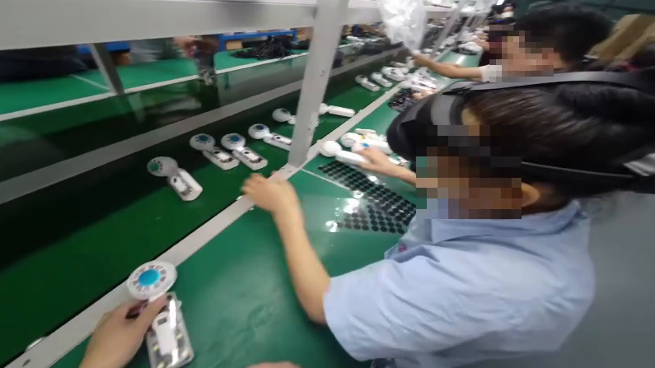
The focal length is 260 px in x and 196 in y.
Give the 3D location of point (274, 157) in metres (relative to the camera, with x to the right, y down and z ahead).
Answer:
(-0.176, -0.112, 0.824)

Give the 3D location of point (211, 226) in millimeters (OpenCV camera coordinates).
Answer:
(-244, 119, 543)

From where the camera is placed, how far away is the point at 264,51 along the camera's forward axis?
1590 mm

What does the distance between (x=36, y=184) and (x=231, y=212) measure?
0.520m

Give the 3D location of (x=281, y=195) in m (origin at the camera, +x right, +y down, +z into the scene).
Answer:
(-0.090, 0.028, 0.502)

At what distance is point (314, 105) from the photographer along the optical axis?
541 millimetres

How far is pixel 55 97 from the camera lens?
115.7cm

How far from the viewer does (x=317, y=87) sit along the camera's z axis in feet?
1.639

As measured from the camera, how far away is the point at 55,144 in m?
0.984

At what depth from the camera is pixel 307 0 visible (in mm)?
343

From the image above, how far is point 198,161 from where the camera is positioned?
0.798m

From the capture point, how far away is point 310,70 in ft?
1.527

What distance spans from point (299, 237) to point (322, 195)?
0.228 m

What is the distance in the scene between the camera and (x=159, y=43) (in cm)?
121.4
